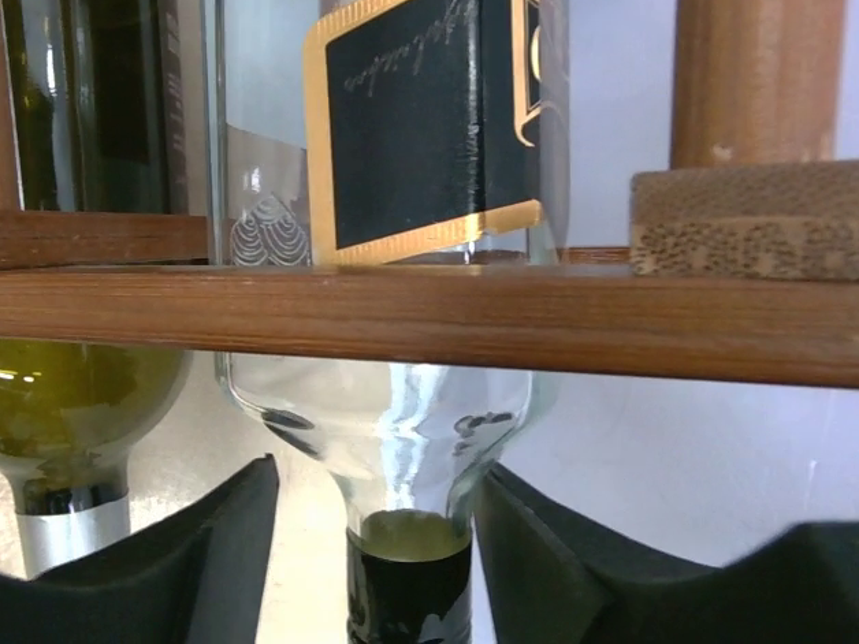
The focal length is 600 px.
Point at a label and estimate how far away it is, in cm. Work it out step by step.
Location: (421, 69)
Opposite edges: (308, 127), (538, 122)
Size in pixels = √((538 - 308)² + (127 - 122)²) = 230 px
Real size ≈ 3.2 cm
Distance = focal length × real size / size in pixels = 600 × 3.2 / 230 = 8.3 cm
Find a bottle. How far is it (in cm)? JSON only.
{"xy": [44, 405], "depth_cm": 14.4}
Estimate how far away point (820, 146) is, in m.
0.053
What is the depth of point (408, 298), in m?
0.060
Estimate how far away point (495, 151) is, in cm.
7.7
